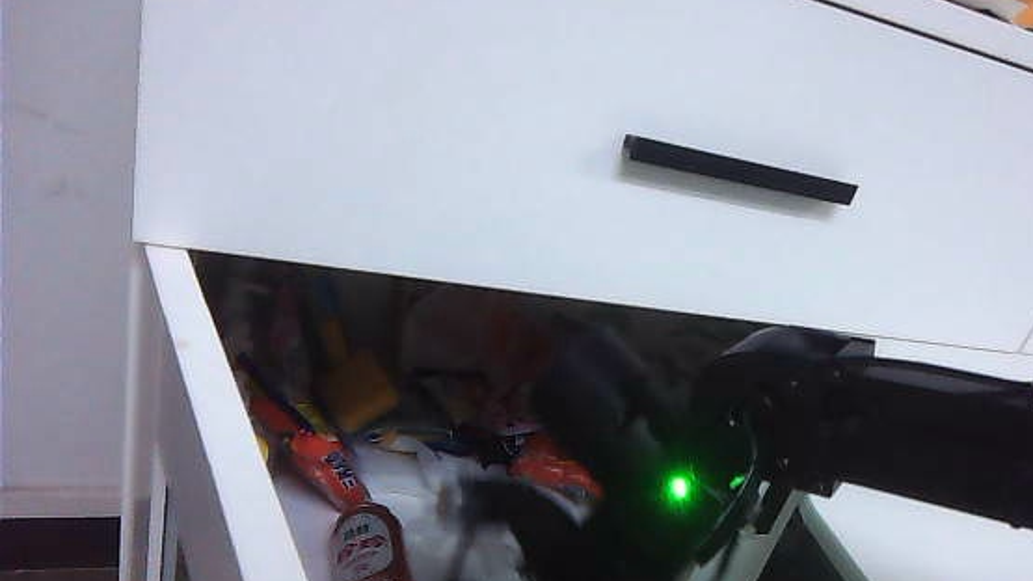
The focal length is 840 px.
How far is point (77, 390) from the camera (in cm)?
115.8
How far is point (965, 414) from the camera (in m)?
0.32
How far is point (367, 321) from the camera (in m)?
1.03
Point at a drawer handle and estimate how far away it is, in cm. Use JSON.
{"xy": [646, 151], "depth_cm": 43.9}
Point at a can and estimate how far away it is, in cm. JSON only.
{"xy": [369, 567], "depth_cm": 73.0}
